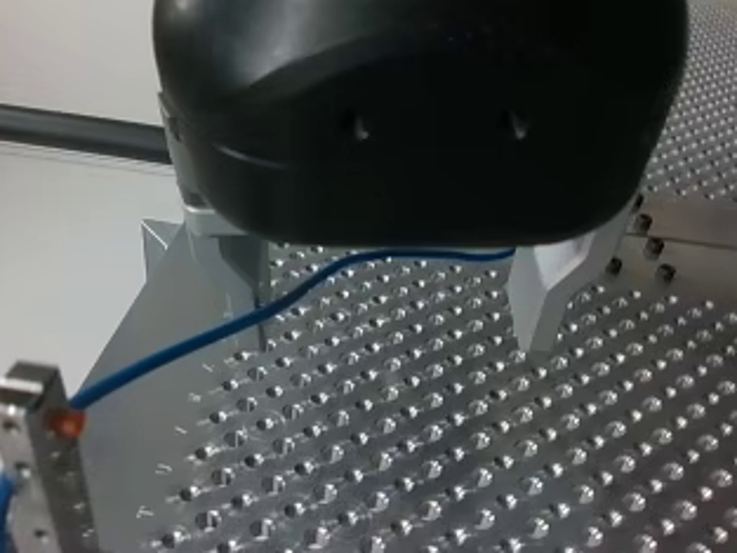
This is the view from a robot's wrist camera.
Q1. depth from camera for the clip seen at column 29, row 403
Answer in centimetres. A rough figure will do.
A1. 8

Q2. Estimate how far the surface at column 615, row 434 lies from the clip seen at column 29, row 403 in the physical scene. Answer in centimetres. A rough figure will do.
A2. 29

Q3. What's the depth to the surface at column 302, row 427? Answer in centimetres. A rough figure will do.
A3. 30

